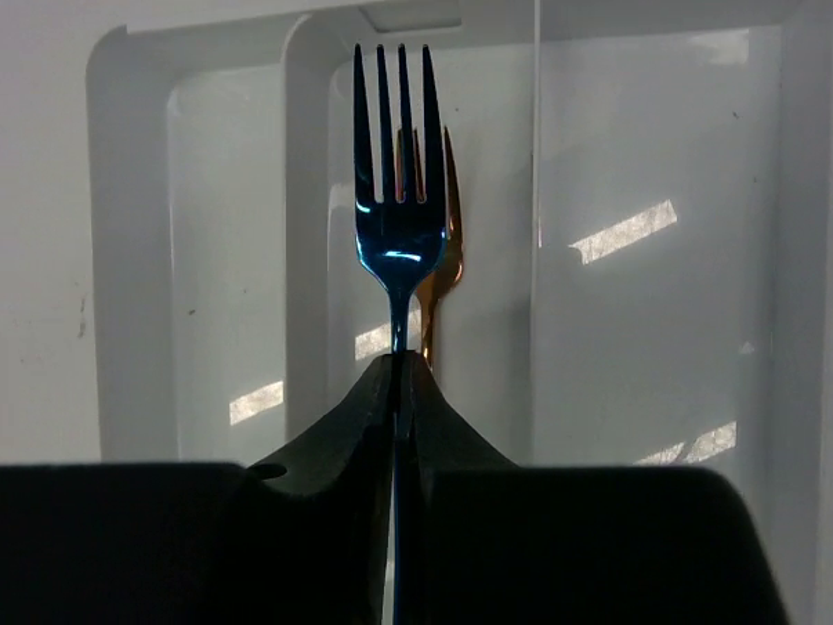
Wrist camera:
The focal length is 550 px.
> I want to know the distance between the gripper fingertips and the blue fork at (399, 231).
1.5 inches
